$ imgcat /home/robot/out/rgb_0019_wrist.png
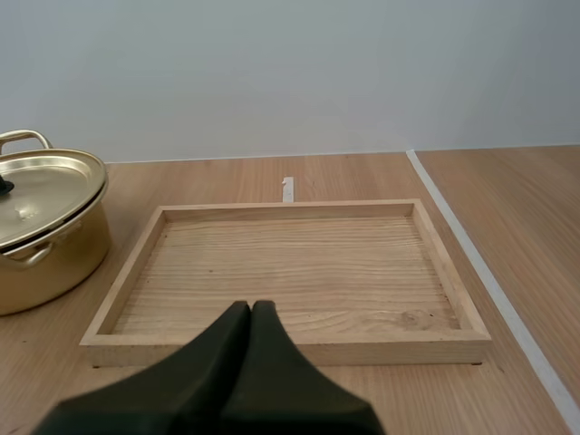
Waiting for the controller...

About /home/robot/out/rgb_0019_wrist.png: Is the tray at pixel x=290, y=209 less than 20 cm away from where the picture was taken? no
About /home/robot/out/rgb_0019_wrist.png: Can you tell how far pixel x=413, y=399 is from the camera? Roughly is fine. Close to 21 cm.
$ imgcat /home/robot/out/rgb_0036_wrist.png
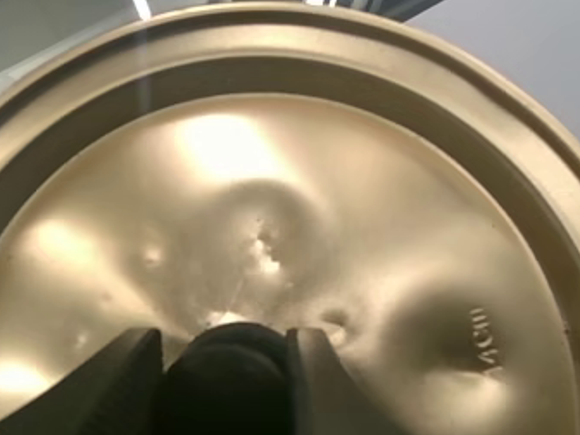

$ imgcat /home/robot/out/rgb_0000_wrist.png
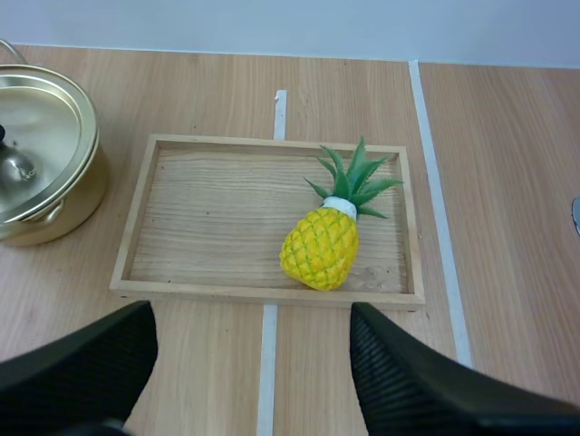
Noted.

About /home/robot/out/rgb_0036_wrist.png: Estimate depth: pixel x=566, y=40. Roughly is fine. I'd say 66 cm.
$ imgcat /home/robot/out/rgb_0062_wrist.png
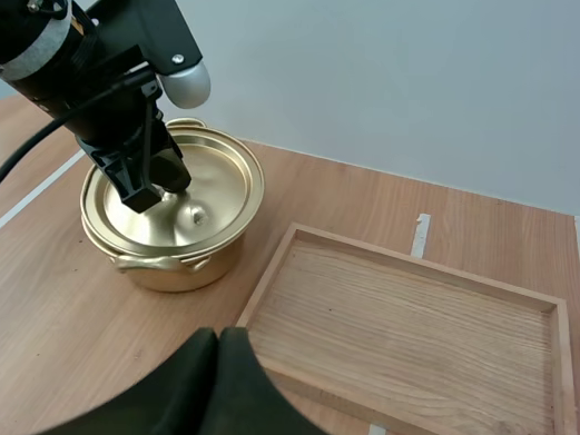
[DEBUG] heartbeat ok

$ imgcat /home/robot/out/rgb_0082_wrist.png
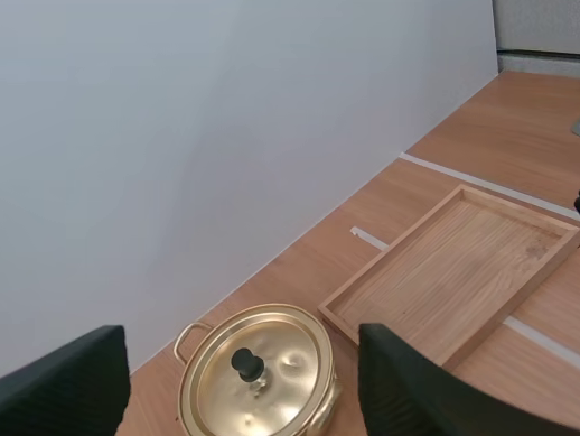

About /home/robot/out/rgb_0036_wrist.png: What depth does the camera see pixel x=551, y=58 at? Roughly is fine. Roughly 65 cm.
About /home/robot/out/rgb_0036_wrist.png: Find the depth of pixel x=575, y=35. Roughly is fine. 66 cm or so.
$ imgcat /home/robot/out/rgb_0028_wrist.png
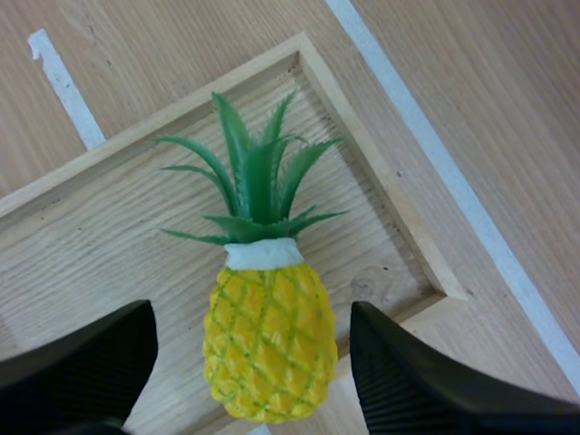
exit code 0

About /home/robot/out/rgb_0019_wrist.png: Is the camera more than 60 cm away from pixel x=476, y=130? no
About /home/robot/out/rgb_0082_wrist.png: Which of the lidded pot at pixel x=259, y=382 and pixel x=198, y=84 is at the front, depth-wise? The lidded pot at pixel x=259, y=382, it seems.
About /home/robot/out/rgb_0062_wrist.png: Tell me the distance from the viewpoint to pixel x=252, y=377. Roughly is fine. Approximately 9 cm.
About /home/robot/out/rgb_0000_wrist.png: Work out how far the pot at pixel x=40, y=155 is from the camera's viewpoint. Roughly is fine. 29 cm, roughly.
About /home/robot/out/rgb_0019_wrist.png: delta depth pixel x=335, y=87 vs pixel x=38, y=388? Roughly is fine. Close to 20 cm.
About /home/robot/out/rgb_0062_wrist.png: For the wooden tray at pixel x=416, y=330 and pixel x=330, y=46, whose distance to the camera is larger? Pixel x=330, y=46 is deeper.
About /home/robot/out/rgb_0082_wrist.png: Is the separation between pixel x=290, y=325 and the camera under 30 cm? no
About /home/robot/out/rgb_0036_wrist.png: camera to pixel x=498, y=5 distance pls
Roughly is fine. Close to 69 cm.
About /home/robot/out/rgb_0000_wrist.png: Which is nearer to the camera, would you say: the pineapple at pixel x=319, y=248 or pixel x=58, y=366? Closer: pixel x=58, y=366
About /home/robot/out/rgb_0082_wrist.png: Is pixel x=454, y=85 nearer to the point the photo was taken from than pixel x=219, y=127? no
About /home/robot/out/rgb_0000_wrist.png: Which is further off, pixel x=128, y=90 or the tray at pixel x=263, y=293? Pixel x=128, y=90 is further.
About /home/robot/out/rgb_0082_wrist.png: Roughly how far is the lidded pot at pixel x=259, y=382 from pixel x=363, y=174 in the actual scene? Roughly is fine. It comes to 39 cm.
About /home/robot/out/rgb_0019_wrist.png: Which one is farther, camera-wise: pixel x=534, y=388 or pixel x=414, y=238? I'd go with pixel x=414, y=238.
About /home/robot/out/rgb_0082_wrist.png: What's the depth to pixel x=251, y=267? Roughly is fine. Roughly 65 cm from the viewpoint.
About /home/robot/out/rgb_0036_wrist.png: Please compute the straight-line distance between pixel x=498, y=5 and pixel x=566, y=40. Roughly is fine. My estimate is 8 cm.
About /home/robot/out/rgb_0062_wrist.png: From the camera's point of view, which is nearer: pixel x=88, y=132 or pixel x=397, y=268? That's pixel x=88, y=132.
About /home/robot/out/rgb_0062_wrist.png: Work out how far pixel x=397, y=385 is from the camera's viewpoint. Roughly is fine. 35 cm, roughly.
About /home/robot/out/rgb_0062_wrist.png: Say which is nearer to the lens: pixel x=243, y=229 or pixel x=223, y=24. I'd say pixel x=243, y=229.
